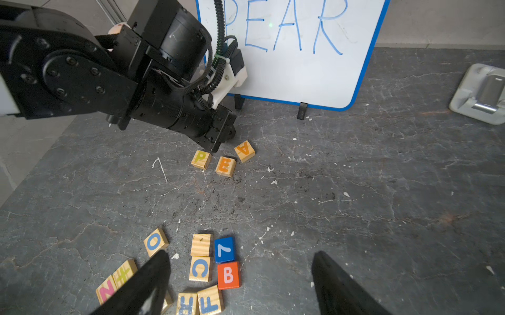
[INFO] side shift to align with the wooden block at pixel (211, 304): Left 4.4 cm.
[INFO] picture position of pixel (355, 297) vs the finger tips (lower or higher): Lower.
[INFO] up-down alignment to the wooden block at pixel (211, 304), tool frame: Down 18.1 cm.
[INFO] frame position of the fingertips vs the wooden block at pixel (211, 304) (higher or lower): Higher.
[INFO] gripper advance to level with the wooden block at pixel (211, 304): 6.6 cm.
